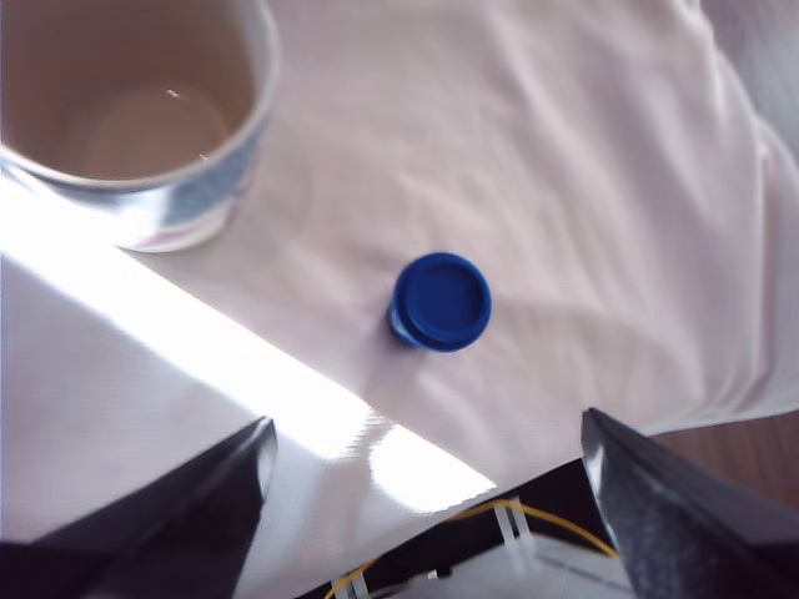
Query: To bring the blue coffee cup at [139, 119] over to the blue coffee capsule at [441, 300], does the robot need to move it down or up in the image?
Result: down
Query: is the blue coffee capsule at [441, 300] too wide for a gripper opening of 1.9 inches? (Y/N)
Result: N
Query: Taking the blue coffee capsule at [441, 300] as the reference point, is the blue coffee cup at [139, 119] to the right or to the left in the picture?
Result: left
